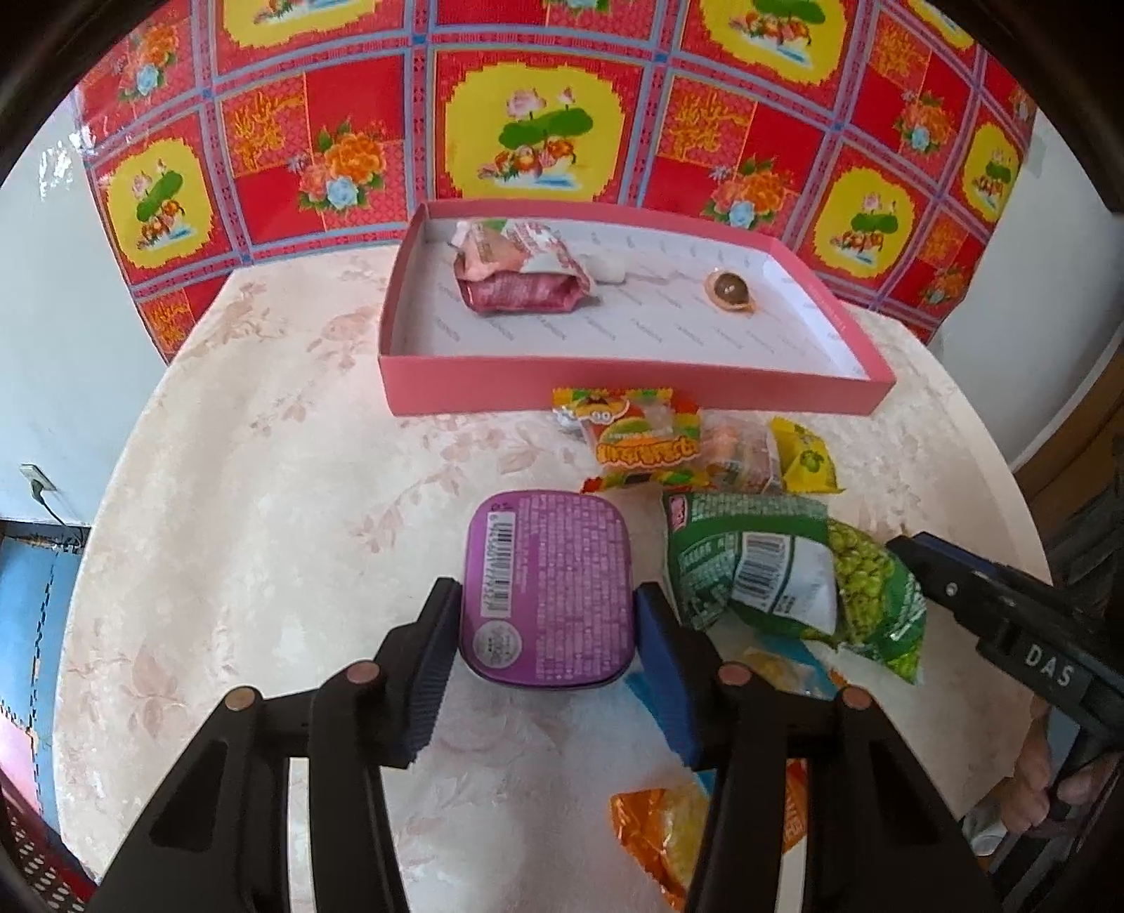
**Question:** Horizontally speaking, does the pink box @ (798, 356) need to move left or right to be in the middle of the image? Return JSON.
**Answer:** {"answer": "left"}

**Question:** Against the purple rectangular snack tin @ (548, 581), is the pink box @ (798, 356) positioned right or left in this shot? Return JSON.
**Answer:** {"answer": "right"}

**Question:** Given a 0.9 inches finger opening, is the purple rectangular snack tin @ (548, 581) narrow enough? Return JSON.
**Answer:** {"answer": false}

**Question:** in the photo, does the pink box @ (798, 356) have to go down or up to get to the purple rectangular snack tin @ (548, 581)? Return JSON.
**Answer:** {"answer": "down"}

